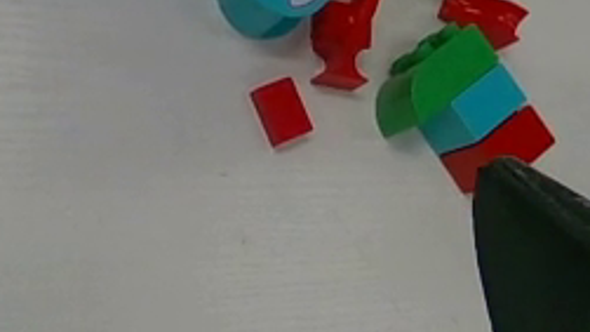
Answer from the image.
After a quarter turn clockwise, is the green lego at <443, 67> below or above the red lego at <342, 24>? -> below
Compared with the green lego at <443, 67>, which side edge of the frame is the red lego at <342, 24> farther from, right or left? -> right
